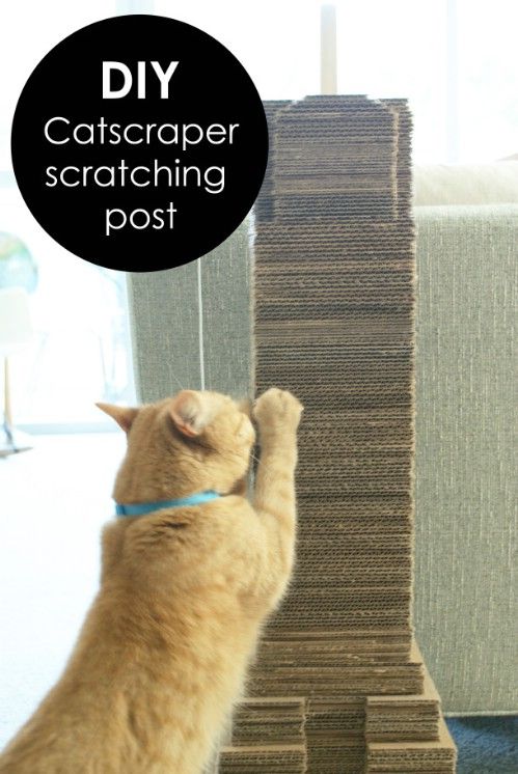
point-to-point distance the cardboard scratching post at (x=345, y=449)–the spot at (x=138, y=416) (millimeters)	168
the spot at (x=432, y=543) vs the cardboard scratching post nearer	cardboard scratching post
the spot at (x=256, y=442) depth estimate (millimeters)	1135
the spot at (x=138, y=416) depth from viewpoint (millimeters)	1146
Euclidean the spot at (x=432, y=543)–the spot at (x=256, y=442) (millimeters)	325
